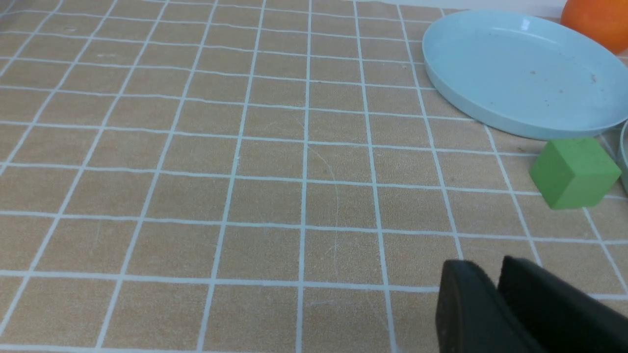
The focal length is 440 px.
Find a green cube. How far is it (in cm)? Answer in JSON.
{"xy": [574, 170], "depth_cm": 26.7}
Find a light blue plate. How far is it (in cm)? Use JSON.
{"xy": [522, 72], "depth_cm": 39.9}
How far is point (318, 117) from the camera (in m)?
0.33
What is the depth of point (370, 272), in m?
0.24
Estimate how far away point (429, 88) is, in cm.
37.1
